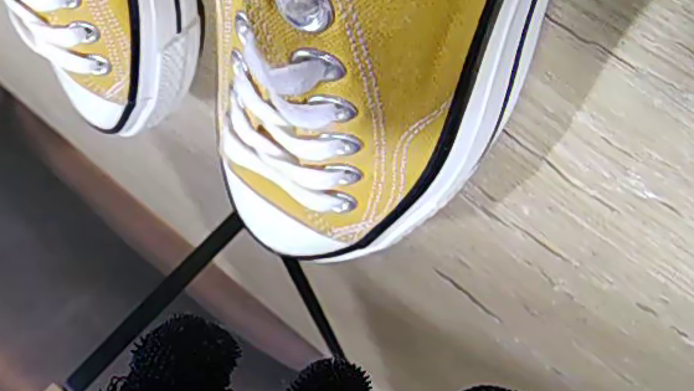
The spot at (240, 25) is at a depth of 16 centimetres.
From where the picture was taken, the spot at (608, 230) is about 23 centimetres away.
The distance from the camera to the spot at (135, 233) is 55 centimetres.
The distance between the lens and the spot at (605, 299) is 25 centimetres.
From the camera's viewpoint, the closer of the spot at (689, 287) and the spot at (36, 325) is the spot at (689, 287).
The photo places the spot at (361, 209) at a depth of 22 centimetres.
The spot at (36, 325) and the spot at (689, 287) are 45 centimetres apart.
